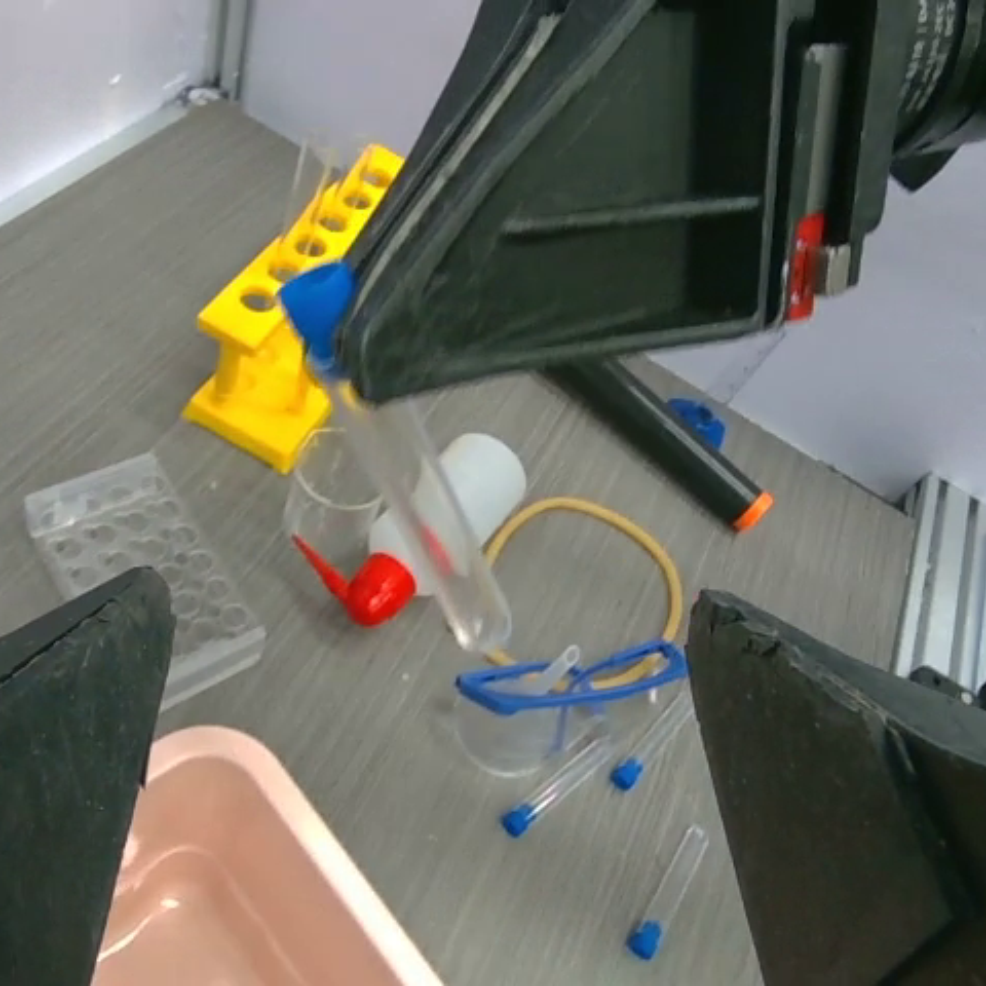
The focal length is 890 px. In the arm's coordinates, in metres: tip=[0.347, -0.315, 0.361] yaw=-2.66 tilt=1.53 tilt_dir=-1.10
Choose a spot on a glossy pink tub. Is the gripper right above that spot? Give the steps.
Glossy pink tub: pixel (249, 908)
Where the gripper would land: (245, 966)
Error right in the image ~ -0.004 m
Error up in the image ~ 0.017 m
Image right, in the arm's axes = (cos(yaw), sin(yaw)) = (cos(-2.66), sin(-2.66)) = (-0.886, -0.463)
Image up, in the arm's axes = (-sin(yaw), cos(yaw)) = (0.463, -0.886)
Move = error right * image right + error up * image up = -0.004 * (-0.886, -0.463) + 0.017 * (0.463, -0.886) = (0.011, -0.013) m
Target = tip + move = (0.347, -0.315) + (0.011, -0.013) = (0.358, -0.328) m
Length of the move = sqrt(0.011**2 + (-0.013)**2) = 0.017 m
Lined up (within 0.02 m)? 0.017 < 0.02, so yes
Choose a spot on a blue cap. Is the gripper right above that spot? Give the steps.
Blue cap: pixel (315, 296)
Where the gripper would land: (245, 966)
Error right in the image ~ -0.026 m (measured in the arm's xy plane; from this camera angle, the point appears right of the landing spot)
Error up in the image ~ 0.037 m
Image right, in the arm's axes = (cos(yaw), sin(yaw)) = (cos(-2.66), sin(-2.66)) = (-0.886, -0.463)
Image up, in the arm's axes = (-sin(yaw), cos(yaw)) = (0.463, -0.886)
Move = error right * image right + error up * image up = -0.026 * (-0.886, -0.463) + 0.037 * (0.463, -0.886) = (0.040, -0.021) m
Target = tip + move = (0.347, -0.315) + (0.040, -0.021) = (0.387, -0.336) m
Length of the move = sqrt(0.040**2 + (-0.021)**2) = 0.045 m
Lined up (within 0.02 m)? 0.045 >= 0.02, so no
